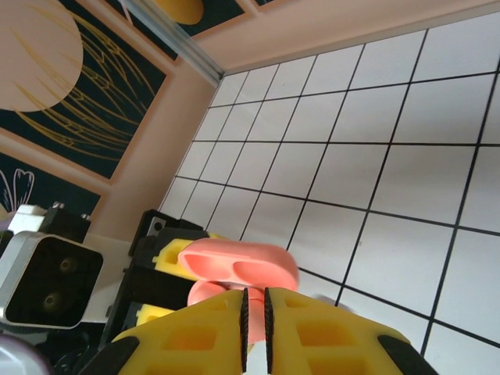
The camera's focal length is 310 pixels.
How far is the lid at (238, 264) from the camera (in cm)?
14.4
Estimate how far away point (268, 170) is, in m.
0.555
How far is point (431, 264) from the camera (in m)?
0.326
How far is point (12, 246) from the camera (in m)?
0.151
